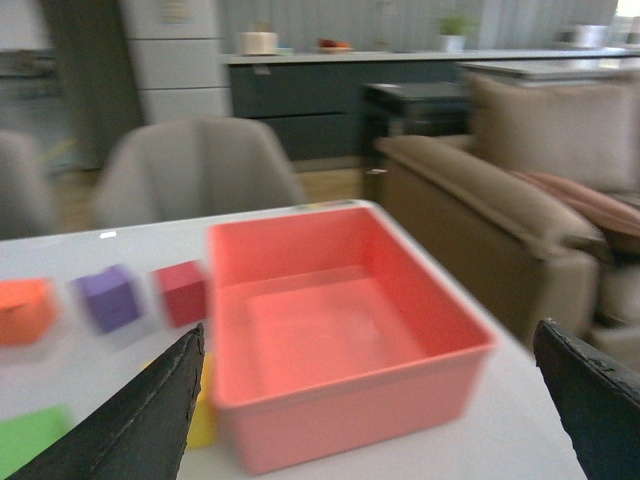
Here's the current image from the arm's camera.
distance from camera to the surface at (197, 122) = 97.7 centimetres
farther object (the surface at (130, 384) | the surface at (237, 274)) = The surface at (237, 274)
estimated depth of the surface at (485, 346) = 35.2 centimetres
camera-to-surface at (331, 421) distance = 34.3 centimetres
